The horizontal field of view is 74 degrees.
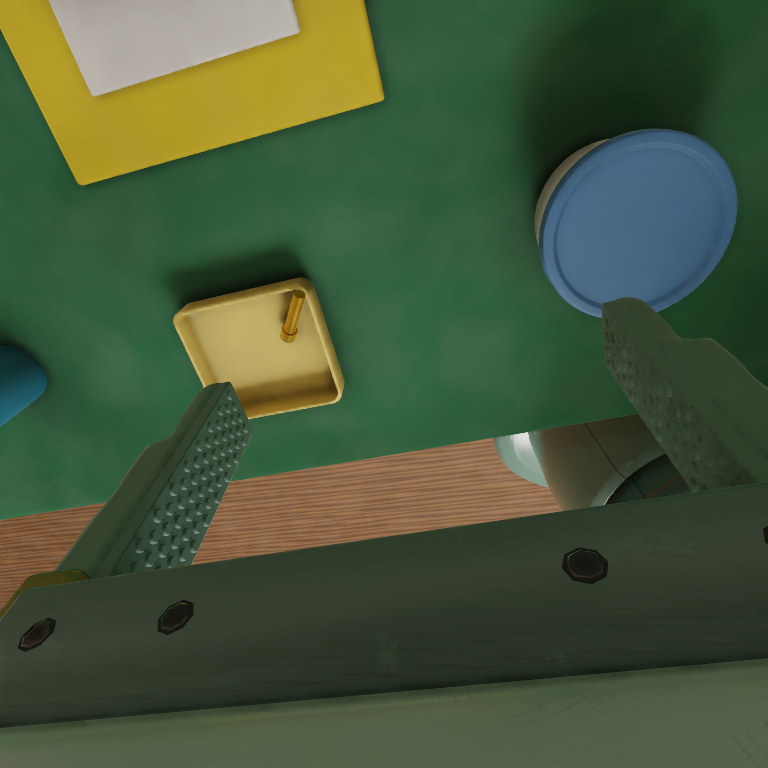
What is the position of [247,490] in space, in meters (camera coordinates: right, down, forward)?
(-0.377, 0.294, 1.393)

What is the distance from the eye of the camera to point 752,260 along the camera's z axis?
292 millimetres

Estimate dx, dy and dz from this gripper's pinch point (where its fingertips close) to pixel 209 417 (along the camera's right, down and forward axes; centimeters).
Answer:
(-5.7, 1.3, -1.2)

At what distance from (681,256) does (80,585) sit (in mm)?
272

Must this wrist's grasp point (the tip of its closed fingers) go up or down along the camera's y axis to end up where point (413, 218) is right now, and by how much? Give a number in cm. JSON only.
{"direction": "up", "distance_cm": 9.2}

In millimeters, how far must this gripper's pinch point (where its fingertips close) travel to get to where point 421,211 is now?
166

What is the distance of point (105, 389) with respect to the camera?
35.8cm

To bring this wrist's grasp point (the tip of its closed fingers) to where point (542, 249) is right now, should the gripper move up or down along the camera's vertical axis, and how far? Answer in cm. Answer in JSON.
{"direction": "up", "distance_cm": 6.2}

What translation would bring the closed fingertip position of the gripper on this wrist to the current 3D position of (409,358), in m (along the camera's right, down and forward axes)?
(0.009, -0.013, 0.182)

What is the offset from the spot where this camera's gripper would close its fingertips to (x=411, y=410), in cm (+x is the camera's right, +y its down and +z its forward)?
(1.1, 2.2, 20.1)

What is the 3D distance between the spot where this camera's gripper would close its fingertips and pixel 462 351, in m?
0.183

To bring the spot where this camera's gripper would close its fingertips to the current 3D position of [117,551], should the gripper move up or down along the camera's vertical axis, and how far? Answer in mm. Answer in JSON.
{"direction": "down", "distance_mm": 37}

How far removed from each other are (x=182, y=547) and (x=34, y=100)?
0.923 feet

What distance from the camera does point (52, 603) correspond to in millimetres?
72

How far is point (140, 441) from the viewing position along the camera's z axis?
0.379 m

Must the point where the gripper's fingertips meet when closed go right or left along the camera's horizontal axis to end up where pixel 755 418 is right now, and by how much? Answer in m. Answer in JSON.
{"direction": "right", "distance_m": 0.054}

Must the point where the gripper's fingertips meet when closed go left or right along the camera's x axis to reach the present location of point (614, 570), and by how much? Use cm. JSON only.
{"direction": "right", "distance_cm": 1.7}

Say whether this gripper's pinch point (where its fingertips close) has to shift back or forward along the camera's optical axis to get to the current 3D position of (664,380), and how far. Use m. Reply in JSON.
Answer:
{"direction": "back", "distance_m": 0.049}

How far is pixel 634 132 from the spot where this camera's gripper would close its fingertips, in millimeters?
163

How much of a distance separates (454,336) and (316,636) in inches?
11.01
